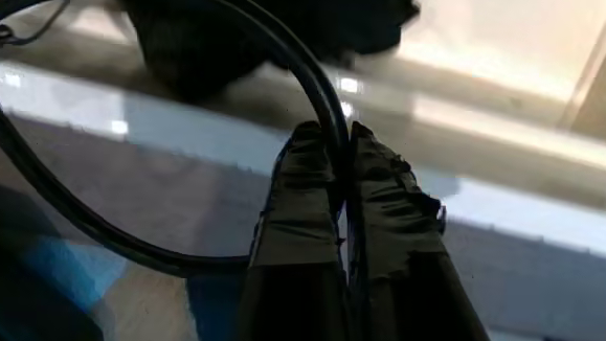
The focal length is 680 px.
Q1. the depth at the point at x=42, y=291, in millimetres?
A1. 648 mm

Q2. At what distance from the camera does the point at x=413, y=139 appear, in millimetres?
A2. 290 mm

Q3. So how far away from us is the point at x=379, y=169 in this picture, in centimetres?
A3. 12.9 cm

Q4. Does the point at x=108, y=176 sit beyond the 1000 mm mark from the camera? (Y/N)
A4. N

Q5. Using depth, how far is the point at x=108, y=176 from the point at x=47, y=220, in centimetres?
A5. 9.1 cm

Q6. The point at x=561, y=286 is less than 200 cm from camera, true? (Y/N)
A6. Y

